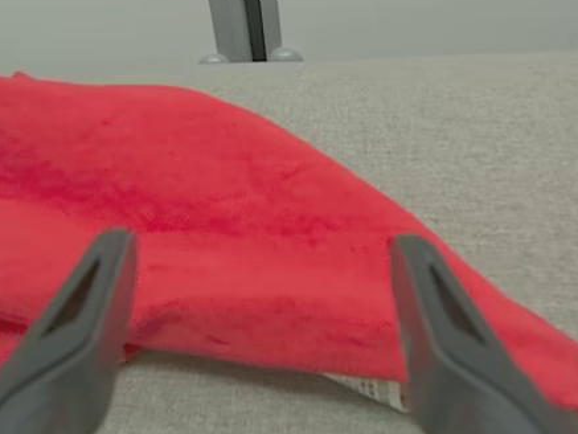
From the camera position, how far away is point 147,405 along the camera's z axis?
0.182 metres

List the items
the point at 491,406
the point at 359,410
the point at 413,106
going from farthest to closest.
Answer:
the point at 413,106 > the point at 359,410 > the point at 491,406

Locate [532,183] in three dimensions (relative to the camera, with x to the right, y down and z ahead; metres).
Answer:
(0.093, -0.013, 0.251)

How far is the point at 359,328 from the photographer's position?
17.5cm

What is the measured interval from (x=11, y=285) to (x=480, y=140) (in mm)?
196

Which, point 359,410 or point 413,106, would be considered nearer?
point 359,410

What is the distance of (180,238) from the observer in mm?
220

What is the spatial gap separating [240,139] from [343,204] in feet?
0.148

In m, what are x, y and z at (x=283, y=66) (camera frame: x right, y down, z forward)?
(-0.004, -0.092, 0.393)

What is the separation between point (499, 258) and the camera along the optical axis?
218 millimetres

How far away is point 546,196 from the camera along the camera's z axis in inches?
9.62

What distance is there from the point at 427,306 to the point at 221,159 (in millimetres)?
147

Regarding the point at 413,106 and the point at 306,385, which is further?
the point at 413,106

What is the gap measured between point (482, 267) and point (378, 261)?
37 millimetres

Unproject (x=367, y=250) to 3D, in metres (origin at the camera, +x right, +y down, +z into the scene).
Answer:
(0.024, 0.010, 0.207)

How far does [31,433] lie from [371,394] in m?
0.120

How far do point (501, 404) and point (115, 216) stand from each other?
0.178 metres

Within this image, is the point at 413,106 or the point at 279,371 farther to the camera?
the point at 413,106

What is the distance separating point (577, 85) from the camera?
32.6cm

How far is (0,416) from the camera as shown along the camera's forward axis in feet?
0.237

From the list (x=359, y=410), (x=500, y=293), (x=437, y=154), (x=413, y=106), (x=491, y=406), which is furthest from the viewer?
(x=413, y=106)

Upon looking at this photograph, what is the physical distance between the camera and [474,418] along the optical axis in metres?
0.077

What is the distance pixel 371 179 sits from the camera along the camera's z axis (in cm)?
26.2
